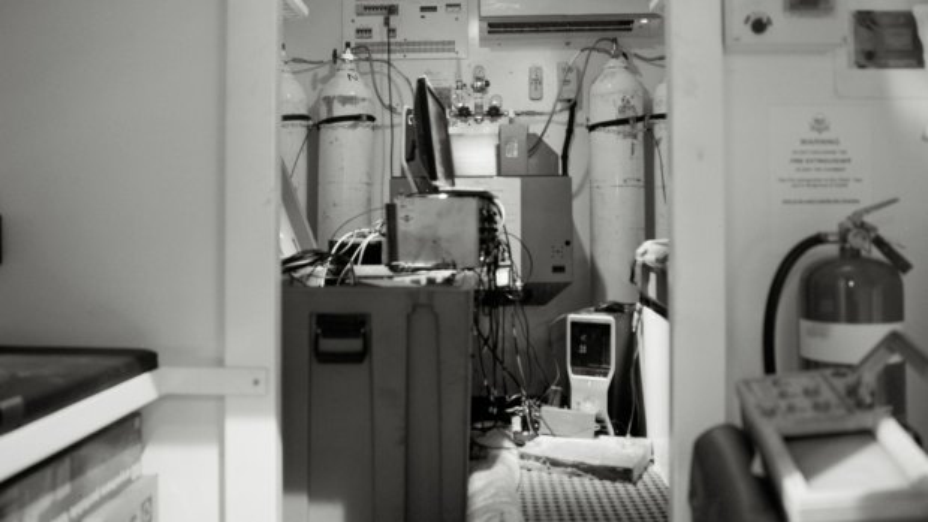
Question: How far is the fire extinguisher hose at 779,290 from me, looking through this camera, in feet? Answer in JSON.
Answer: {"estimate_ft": 4.7}

